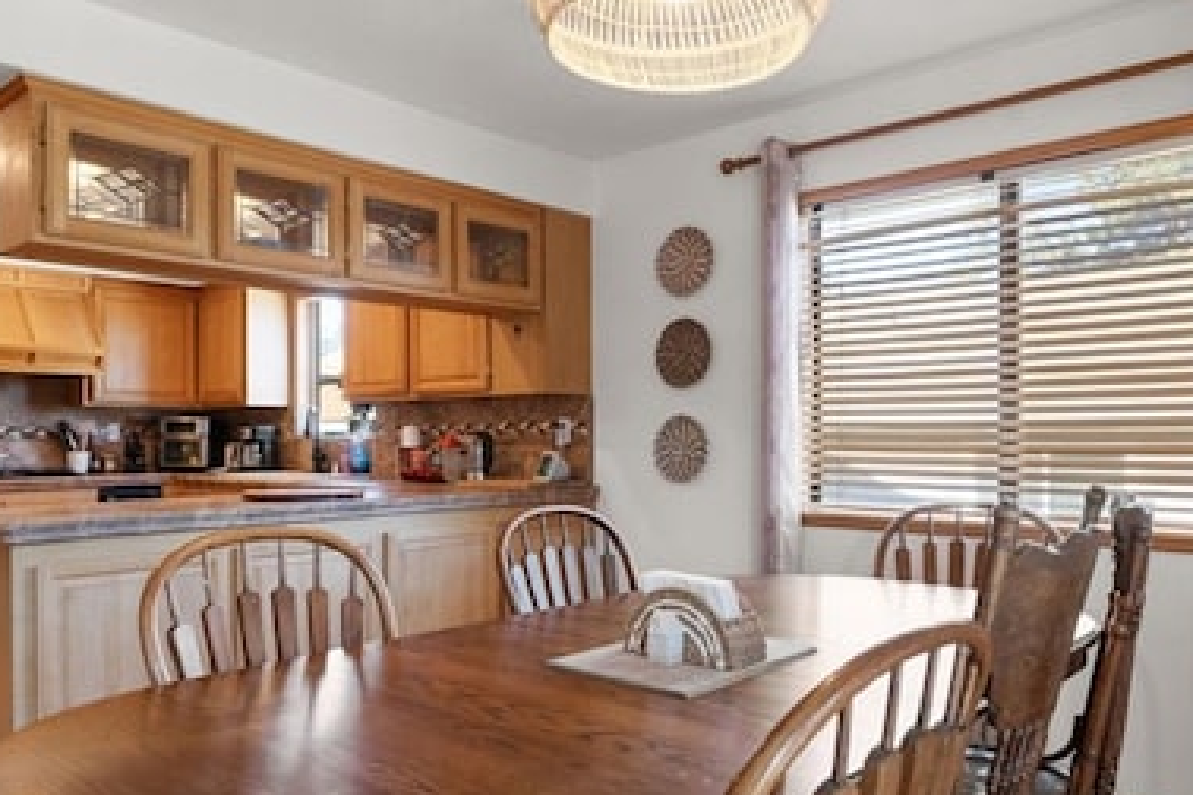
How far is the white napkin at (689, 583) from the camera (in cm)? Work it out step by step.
Endpoints: (638, 577), (743, 614)
Real size: about 19.5 cm
Size in pixels = sqrt((743 - 638)^2 + (614 - 577)^2) = 111 px
Focal length: about 940 px
Distance from the camera = focal length * real size / size in pixels = 940 * 19.5 / 111 = 165.1 cm
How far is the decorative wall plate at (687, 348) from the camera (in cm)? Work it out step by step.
Endpoints: (683, 317), (683, 388)
Real size: about 30.3 cm
Size in pixels = 388 - 317 = 71 px
Distance from the camera = focal length * real size / size in pixels = 940 * 30.3 / 71 = 401.2 cm
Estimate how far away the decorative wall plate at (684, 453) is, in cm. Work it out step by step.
Endpoints: (681, 414), (681, 483)
Real size: about 29.4 cm
Size in pixels = 483 - 414 = 69 px
Distance from the camera = focal length * real size / size in pixels = 940 * 29.4 / 69 = 400.5 cm
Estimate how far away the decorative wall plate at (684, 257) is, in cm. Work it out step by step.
Endpoints: (684, 225), (684, 298)
Real size: about 30.7 cm
Size in pixels = 298 - 225 = 73 px
Distance from the camera = focal length * real size / size in pixels = 940 * 30.7 / 73 = 395.3 cm
